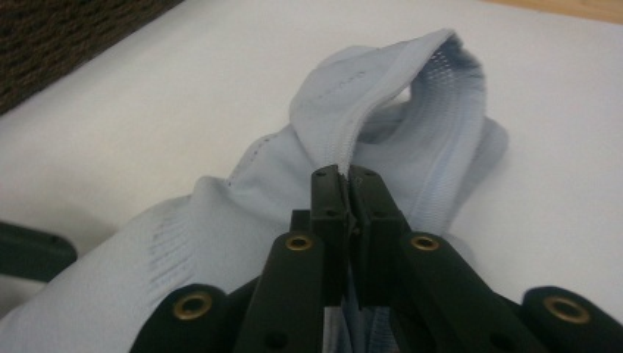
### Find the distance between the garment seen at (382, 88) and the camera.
0.152 metres

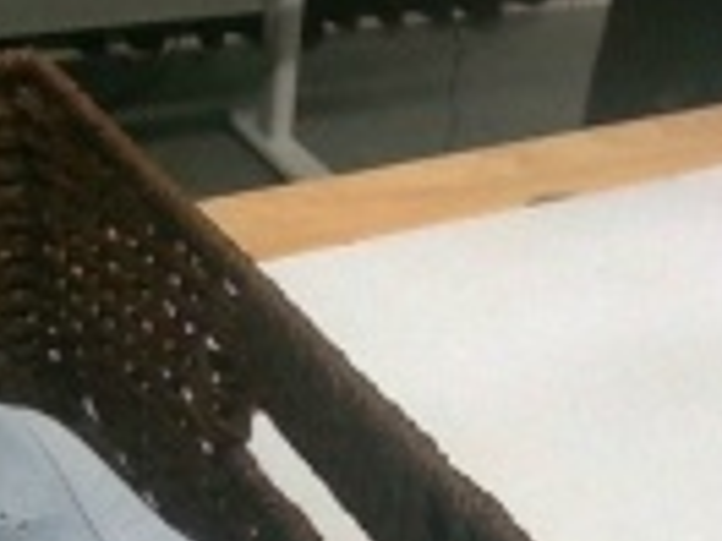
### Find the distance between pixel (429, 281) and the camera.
0.521 metres

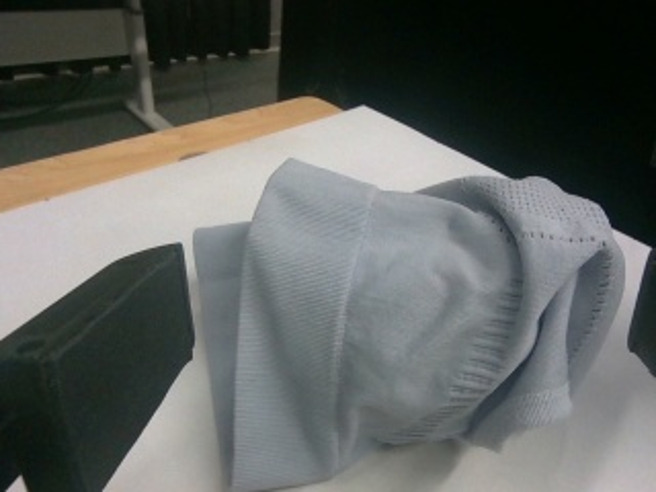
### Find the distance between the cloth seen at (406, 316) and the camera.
0.193 metres

